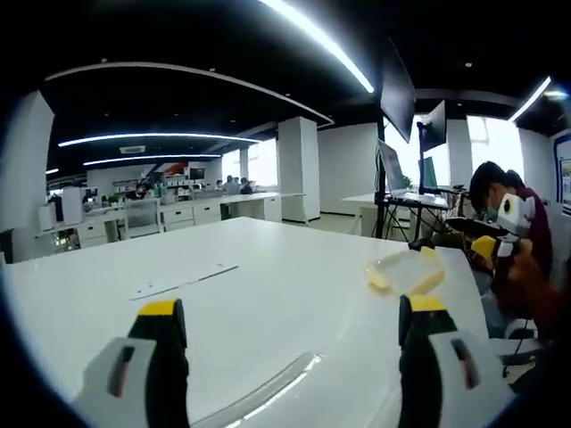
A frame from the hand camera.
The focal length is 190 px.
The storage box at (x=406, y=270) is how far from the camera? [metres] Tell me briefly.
The depth of the storage box at (x=406, y=270) is 0.384 m.
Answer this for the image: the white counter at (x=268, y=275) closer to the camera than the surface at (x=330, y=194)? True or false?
true
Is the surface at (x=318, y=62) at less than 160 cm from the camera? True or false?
false
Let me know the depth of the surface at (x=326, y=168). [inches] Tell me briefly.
Measured from the camera, the surface at (x=326, y=168) is 204.6 in away.
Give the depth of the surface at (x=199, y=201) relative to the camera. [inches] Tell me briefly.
Looking through the camera, the surface at (x=199, y=201) is about 102.3 in away.
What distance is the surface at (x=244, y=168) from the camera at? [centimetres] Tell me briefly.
The surface at (x=244, y=168) sits 589.1 cm from the camera.
